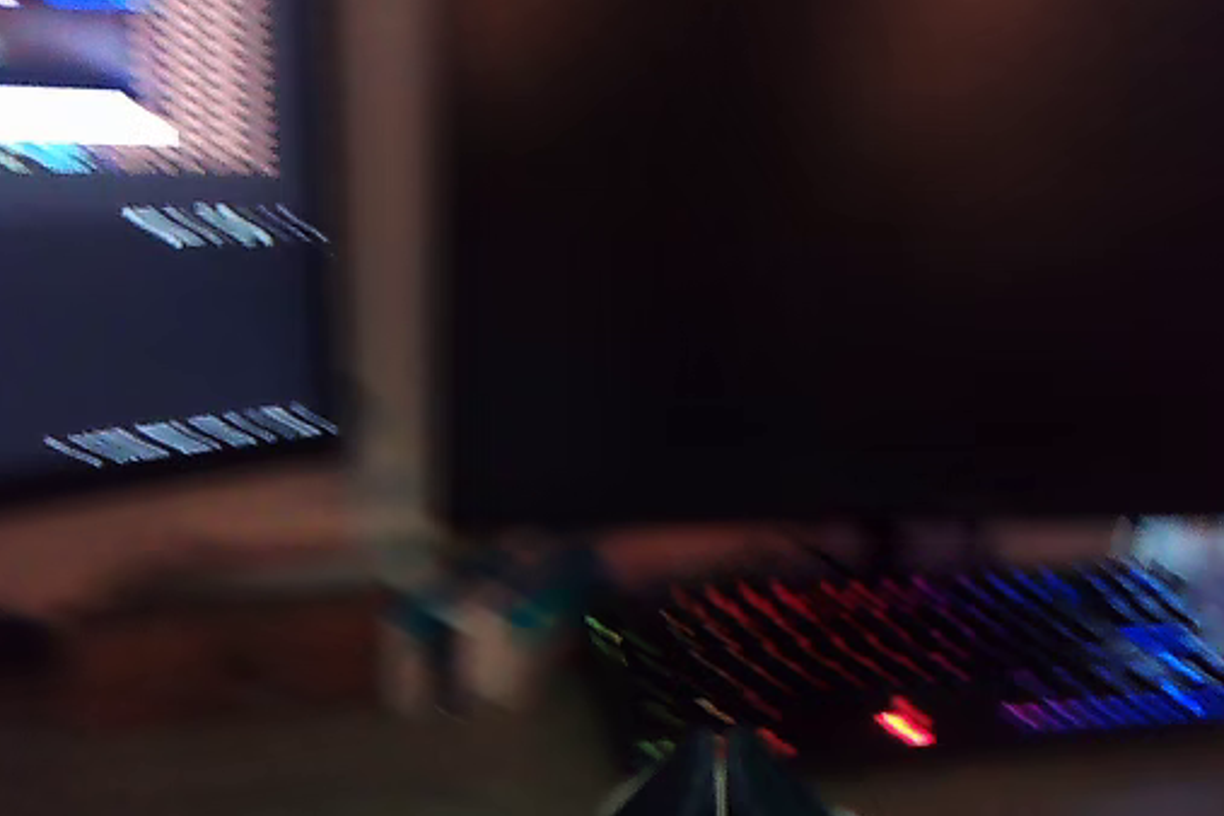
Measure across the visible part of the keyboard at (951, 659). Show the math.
Physical span ≈ 33.7 cm
Edge pixels: (598, 671), (1216, 651)
Apparent span = √((1216 - 598)² + (671 - 651)²) = 618 px
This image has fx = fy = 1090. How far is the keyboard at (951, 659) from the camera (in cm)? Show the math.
Distance from the camera = focal length · physical span / apparent span = 1090 · 33.7 / 618 = 59.4 cm
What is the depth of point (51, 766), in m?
0.483
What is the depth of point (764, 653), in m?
0.551
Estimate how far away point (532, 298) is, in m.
0.476
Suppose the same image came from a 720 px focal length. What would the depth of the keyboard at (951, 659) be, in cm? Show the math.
Distance from the camera = focal length · physical span / apparent span = 720 · 33.7 / 618 = 39.3 cm
